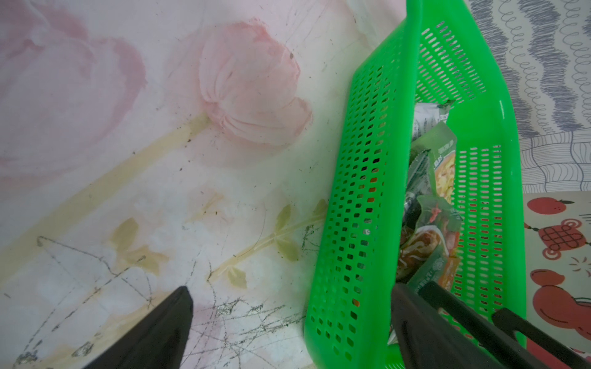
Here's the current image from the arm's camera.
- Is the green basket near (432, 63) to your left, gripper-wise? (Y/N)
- N
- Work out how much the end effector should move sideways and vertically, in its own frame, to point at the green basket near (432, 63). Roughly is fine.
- The alignment correction needed for the green basket near (432, 63) in the gripper's frame is 17 cm right and 9 cm up.
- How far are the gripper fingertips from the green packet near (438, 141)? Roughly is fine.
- The fingertips are 20 cm from the green packet near (438, 141).
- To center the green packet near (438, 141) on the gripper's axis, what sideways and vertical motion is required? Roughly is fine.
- In the tool frame, pointing the fingers straight at the green packet near (438, 141) calls for a shift of 15 cm right and 3 cm up.
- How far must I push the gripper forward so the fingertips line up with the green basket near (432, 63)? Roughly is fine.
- 22 cm in the pointing direction.
